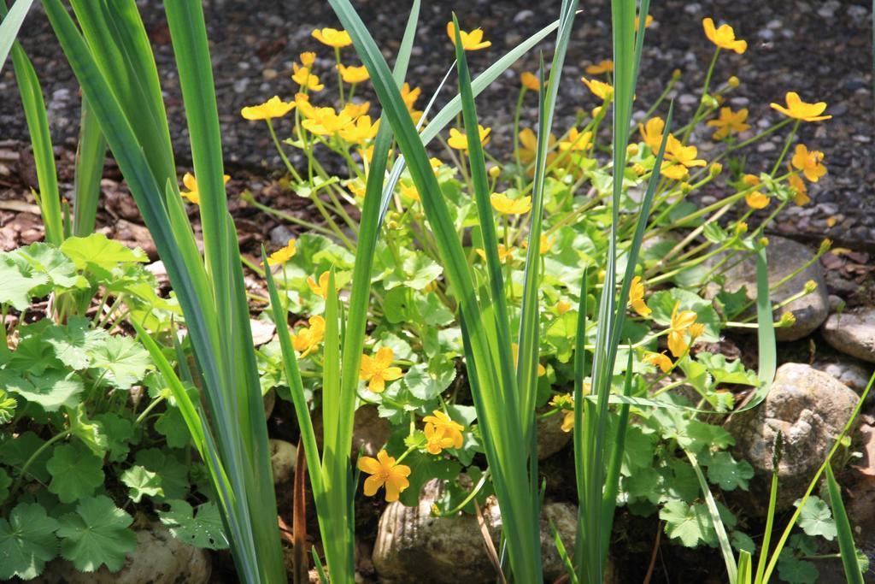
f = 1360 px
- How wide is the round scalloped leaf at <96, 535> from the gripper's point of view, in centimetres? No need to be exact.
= 4
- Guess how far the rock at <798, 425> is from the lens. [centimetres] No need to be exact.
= 93
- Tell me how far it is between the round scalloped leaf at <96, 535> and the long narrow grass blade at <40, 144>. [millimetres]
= 246
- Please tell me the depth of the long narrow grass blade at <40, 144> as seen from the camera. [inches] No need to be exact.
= 34
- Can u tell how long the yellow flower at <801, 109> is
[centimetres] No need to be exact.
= 4
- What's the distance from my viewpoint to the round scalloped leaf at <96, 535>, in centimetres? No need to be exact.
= 79
